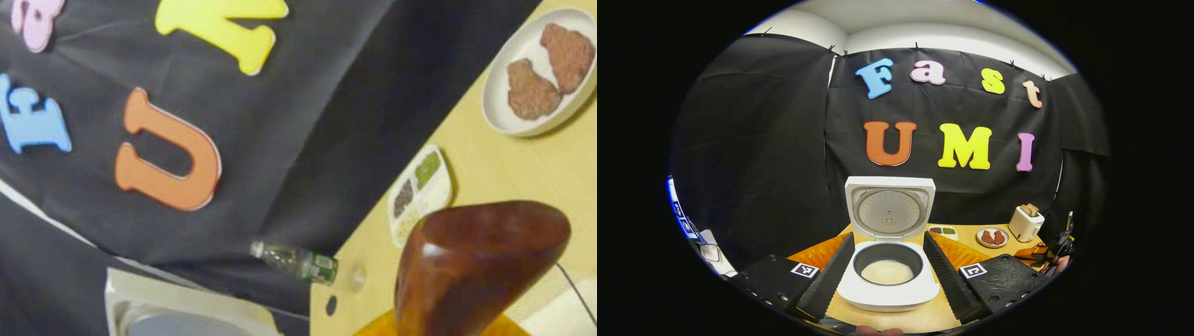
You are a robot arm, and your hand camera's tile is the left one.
shallower of the wooden spoon seen at [482, 276] and the spot at [257, 136] = the wooden spoon seen at [482, 276]
the spot at [426, 248] z distance from camera = 6.9 cm
the spot at [479, 236] depth estimate = 6.4 cm
measured depth of the spot at [273, 247] = 63.8 cm
the spot at [222, 190] camera range = 92.0 cm
